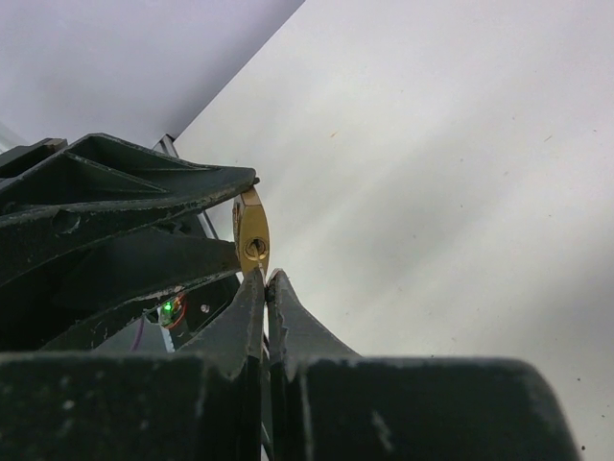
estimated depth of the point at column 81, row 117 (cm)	66.9
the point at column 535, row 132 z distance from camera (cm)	38.7
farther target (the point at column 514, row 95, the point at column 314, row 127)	point at column 314, row 127
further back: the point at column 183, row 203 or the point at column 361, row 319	point at column 361, row 319
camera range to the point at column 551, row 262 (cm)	33.7
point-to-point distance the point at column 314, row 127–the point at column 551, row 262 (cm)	31.9
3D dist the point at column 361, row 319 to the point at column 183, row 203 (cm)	27.5
